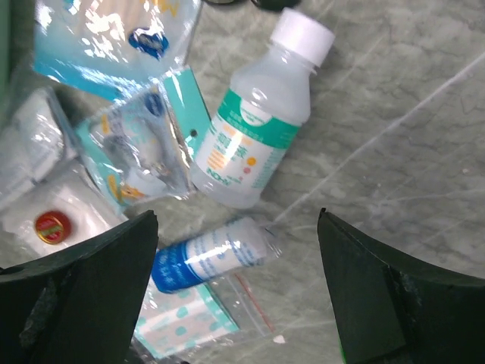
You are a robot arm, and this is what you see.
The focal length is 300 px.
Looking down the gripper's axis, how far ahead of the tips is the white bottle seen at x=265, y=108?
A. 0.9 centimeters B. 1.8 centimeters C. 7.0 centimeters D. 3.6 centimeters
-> D. 3.6 centimeters
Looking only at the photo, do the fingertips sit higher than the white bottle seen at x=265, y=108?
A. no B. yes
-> A. no
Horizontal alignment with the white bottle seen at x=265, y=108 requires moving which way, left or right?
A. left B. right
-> B. right
